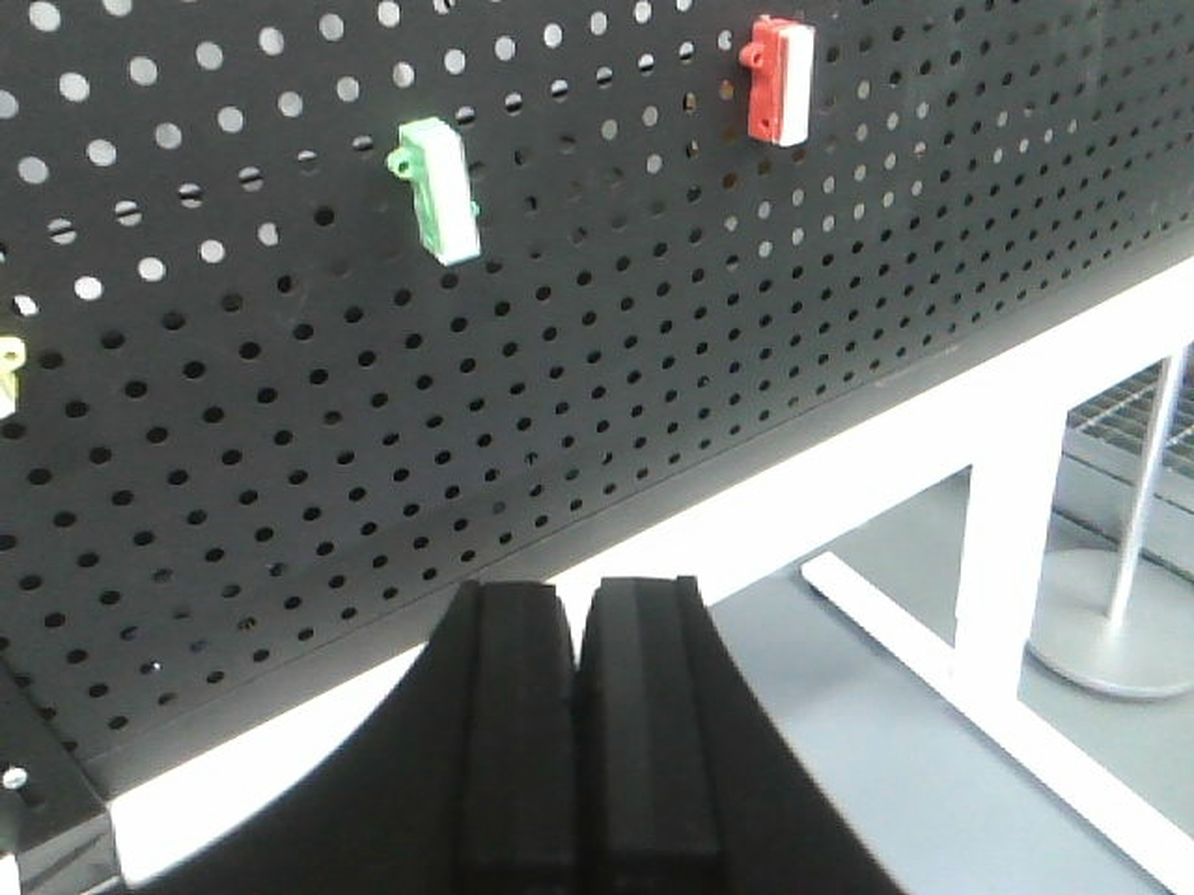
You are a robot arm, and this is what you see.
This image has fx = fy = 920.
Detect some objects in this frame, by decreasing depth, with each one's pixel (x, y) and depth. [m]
- round metal stand: [1107, 621], 1.320 m
- red plastic clip: [778, 55], 0.300 m
- black perforated panel: [331, 314], 0.276 m
- green plastic clip: [430, 155], 0.251 m

